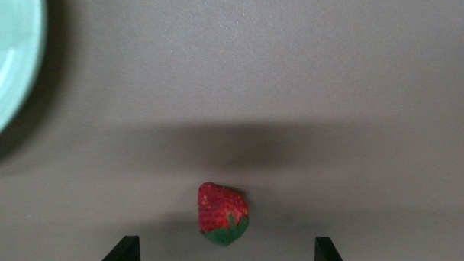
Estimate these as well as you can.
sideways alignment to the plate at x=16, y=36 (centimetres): left 12
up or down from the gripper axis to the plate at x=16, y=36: up
